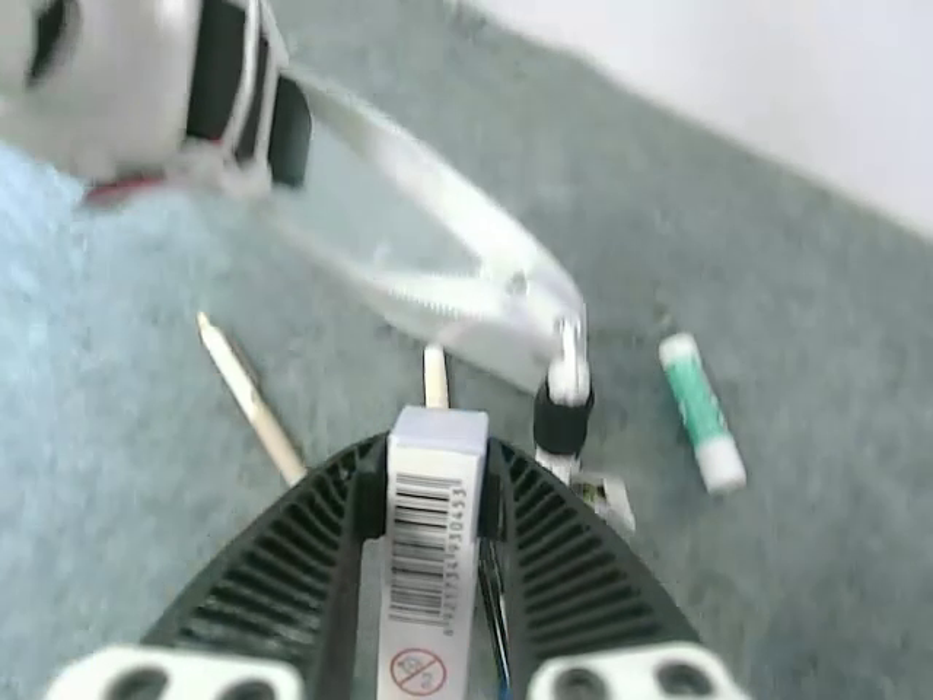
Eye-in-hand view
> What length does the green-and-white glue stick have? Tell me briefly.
Around 8.7 cm long.
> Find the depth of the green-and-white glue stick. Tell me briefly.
Close to 32.9 cm.
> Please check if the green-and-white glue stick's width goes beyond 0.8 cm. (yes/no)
yes
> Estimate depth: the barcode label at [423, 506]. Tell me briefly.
11.9 cm or so.
